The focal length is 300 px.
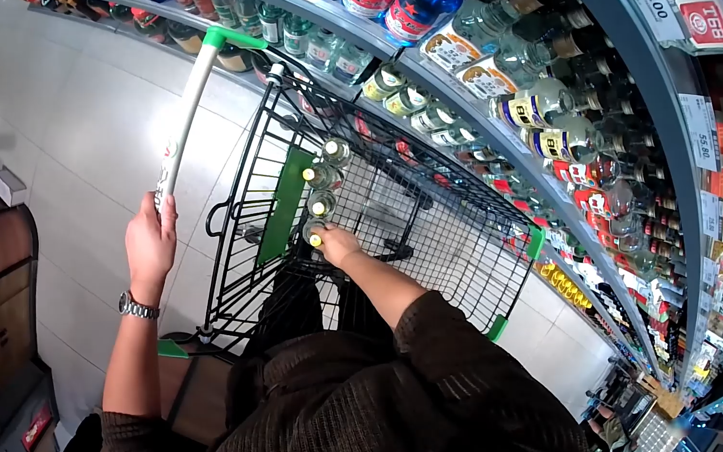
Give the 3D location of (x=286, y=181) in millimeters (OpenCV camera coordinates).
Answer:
(-162, -96, 622)

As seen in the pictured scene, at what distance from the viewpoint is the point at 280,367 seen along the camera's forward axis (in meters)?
0.461

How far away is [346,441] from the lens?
210 millimetres

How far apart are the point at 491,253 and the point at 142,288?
971 millimetres

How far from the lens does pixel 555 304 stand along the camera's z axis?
7.559ft

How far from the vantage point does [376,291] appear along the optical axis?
1.641 feet

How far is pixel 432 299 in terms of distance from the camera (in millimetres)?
404

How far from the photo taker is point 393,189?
39.90 inches

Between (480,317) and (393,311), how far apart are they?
590 millimetres

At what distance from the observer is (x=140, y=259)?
308mm

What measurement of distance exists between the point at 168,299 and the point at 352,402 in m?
1.928

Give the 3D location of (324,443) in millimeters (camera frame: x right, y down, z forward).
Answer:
(-32, 200, 218)

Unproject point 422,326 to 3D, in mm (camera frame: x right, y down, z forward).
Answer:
(78, 125, 353)

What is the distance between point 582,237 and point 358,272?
2.102 feet

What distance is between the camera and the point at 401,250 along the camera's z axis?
104.7cm

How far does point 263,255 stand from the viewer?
644 mm
